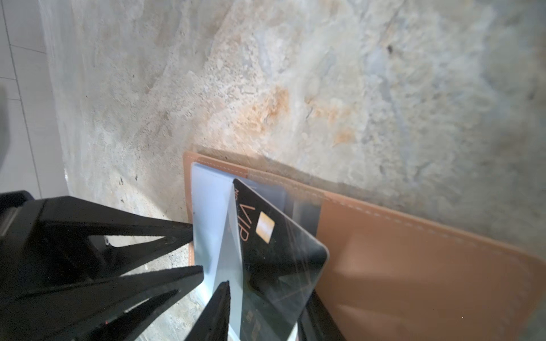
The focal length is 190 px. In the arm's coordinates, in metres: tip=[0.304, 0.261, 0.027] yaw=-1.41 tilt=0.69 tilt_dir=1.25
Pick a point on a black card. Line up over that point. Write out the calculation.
Black card: at (280, 259)
Where the gripper would land: (265, 290)
Offset right in the picture ≈ 0.012 m
Offset up in the picture ≈ 0.021 m
Picture right, in the arm's axes = (cos(yaw), sin(yaw)) = (cos(-1.41), sin(-1.41)) = (0.160, -0.987)
Picture up, in the arm's axes = (-sin(yaw), cos(yaw)) = (0.987, 0.160)
Move = offset right · picture right + offset up · picture up = 0.012 · (0.160, -0.987) + 0.021 · (0.987, 0.160) = (0.023, -0.008) m
New position = tip + move = (0.304, 0.261) + (0.023, -0.008) = (0.327, 0.253) m
Length of the move = √(0.023² + (-0.008)²) = 0.024 m
Lined up already (within 0.02 m)? 0.024 ≥ 0.02, so no
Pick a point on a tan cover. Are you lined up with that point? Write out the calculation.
Tan cover: at (414, 266)
Where the gripper would land: (265, 290)
Offset right in the picture ≈ 0.057 m
Offset up in the picture ≈ 0.026 m
Picture right, in the arm's axes = (cos(yaw), sin(yaw)) = (cos(-1.41), sin(-1.41)) = (0.160, -0.987)
Picture up, in the arm's axes = (-sin(yaw), cos(yaw)) = (0.987, 0.160)
Move = offset right · picture right + offset up · picture up = 0.057 · (0.160, -0.987) + 0.026 · (0.987, 0.160) = (0.035, -0.052) m
New position = tip + move = (0.304, 0.261) + (0.035, -0.052) = (0.339, 0.209) m
Length of the move = √(0.035² + (-0.052)²) = 0.063 m
Lined up (within 0.02 m)? 0.063 ≥ 0.02, so no
